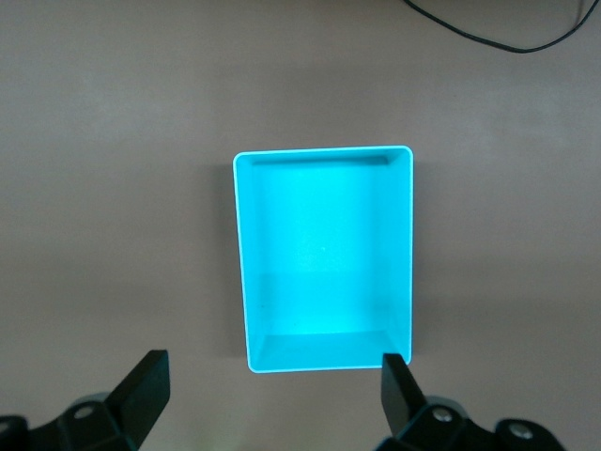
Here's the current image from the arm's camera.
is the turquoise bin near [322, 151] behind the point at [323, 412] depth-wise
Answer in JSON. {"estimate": false}
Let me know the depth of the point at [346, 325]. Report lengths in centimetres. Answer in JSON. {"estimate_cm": 62.8}
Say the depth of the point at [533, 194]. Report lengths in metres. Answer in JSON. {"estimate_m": 0.597}
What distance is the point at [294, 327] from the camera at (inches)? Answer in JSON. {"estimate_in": 24.8}
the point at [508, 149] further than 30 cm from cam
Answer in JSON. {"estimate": true}
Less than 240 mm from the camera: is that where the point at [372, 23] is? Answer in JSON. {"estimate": false}
